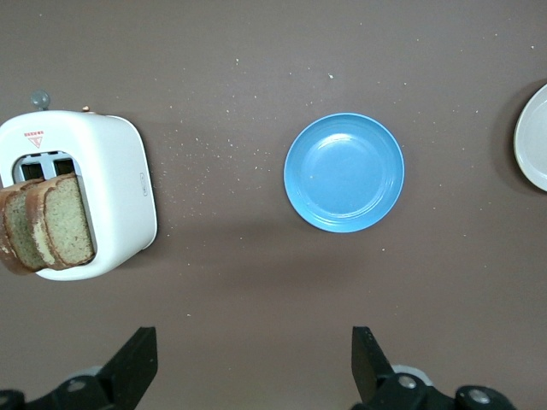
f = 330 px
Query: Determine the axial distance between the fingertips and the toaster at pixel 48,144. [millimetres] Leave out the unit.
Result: 253
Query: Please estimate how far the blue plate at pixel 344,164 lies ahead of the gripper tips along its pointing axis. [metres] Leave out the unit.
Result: 0.406
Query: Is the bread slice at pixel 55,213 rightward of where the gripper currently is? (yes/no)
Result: no
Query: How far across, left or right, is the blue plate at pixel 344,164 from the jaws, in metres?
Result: right: 0.125
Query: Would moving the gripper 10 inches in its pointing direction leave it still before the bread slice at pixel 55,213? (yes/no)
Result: no
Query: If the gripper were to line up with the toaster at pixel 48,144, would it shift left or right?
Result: left
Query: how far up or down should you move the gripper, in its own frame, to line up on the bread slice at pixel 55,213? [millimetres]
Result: up: 38
